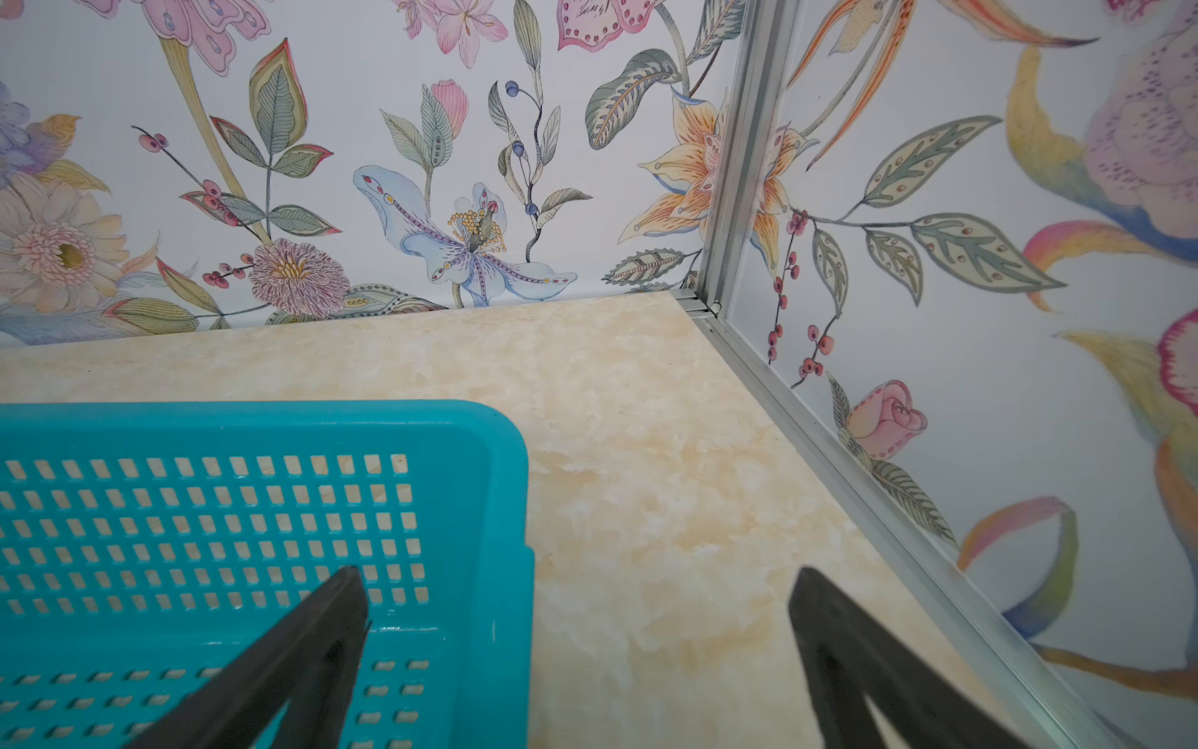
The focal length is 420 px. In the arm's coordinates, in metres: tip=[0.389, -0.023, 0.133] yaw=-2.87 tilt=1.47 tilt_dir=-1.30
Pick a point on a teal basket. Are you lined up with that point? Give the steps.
Teal basket: at (260, 422)
Where the gripper would land if it went straight down: below the image
Error right in the image ≈ -0.116 m
Error up in the image ≈ 0.060 m
Image right, in the arm's axes = (cos(yaw), sin(yaw)) = (cos(-2.87), sin(-2.87)) = (-0.963, -0.268)
Image up, in the arm's axes = (-sin(yaw), cos(yaw)) = (0.268, -0.963)
Move = error right * image right + error up * image up = -0.116 * (-0.963, -0.268) + 0.060 * (0.268, -0.963) = (0.128, -0.027) m
Target = tip + move = (0.389, -0.023) + (0.128, -0.027) = (0.517, -0.050) m
Distance to move = sqrt(0.128^2 + (-0.027)^2) = 0.131 m
Lined up (within 0.02 m)? 0.131 >= 0.02, so no
